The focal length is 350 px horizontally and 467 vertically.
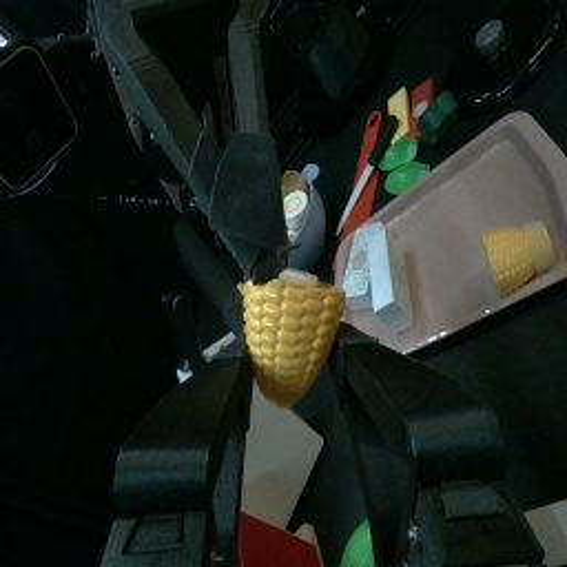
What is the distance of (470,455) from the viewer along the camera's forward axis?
7.1cm

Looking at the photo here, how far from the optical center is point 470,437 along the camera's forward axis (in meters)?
0.072

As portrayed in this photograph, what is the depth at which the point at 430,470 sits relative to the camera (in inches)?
2.79
